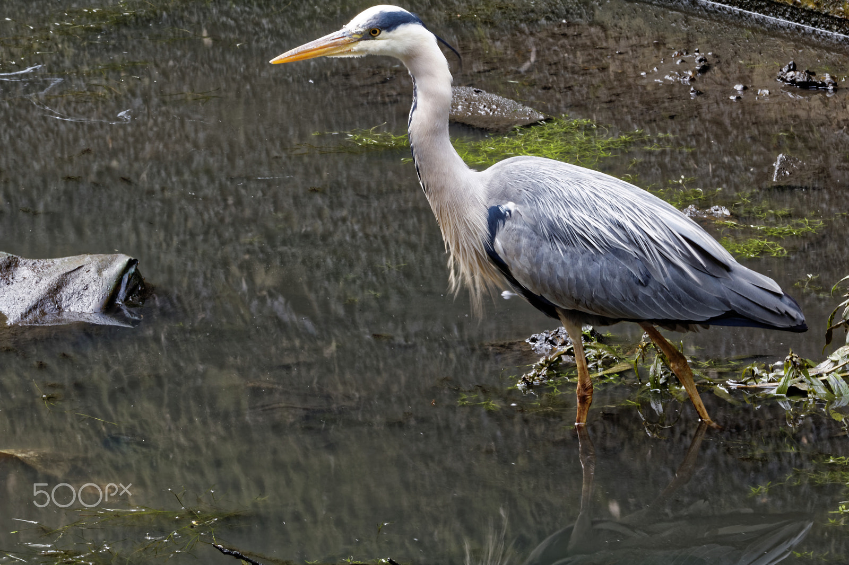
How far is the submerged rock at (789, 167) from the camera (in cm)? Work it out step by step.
Opposite edges: (773, 164), (803, 164)
True size ~ 22.9 cm
Apparent size = 803 - 773 = 30 px
Focal length ~ 1630 px
Depth = focal length * true size / apparent size = 1630 * 22.9 / 30 = 1244.2 cm
